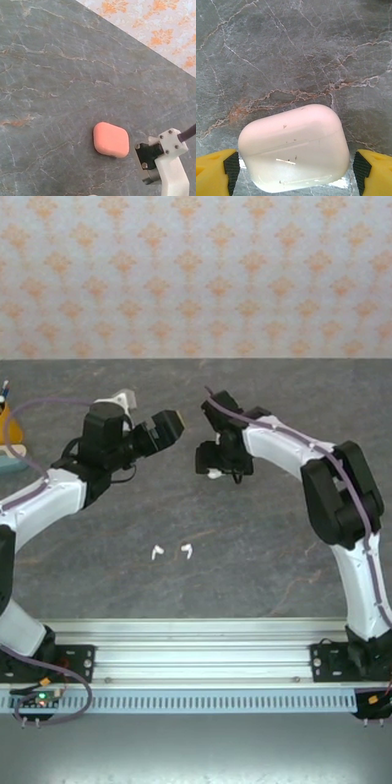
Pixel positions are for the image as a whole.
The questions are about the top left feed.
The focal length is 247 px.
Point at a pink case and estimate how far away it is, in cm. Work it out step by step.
Location: (111, 140)
Endpoints: (107, 155), (114, 125)
Span in pixels = sqrt((114 - 107)**2 + (155 - 125)**2) = 31 px
Real span ~ 4.4 cm
Distance from the camera = focal length * real span / span in pixels = 247 * 4.4 / 31 = 35.1 cm
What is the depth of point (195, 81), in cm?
68.8
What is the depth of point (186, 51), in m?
0.582
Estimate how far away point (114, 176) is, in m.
0.345
